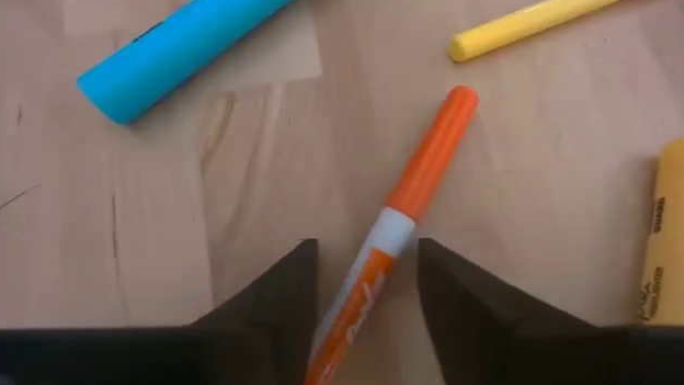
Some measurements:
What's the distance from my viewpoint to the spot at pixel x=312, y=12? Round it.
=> roughly 12 centimeters
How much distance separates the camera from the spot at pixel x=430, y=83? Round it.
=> roughly 11 centimeters
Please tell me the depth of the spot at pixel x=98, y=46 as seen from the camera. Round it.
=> roughly 12 centimeters
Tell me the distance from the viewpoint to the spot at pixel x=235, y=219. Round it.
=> roughly 11 centimeters
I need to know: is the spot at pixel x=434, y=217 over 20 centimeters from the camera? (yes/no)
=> no
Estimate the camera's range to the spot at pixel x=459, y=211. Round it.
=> roughly 11 centimeters
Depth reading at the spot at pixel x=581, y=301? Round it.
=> roughly 10 centimeters
